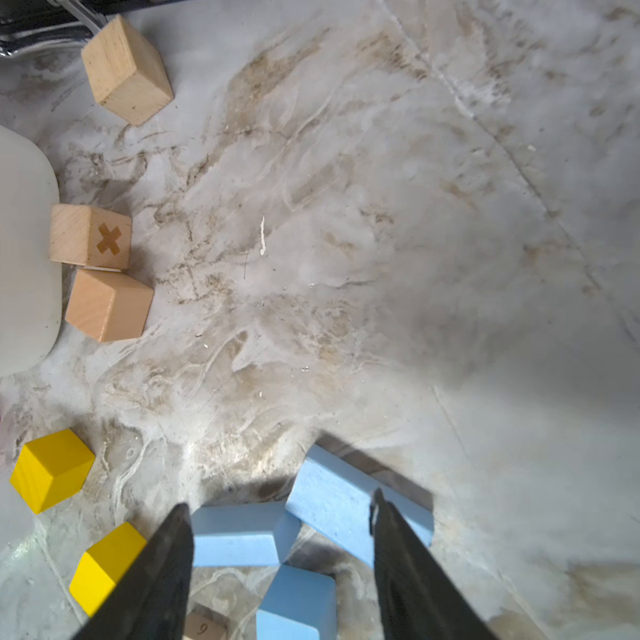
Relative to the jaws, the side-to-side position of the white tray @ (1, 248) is 6 in to the left.
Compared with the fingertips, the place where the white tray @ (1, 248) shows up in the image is higher.
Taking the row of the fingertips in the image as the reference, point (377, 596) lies below it.
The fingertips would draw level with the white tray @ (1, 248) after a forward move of 5 in.
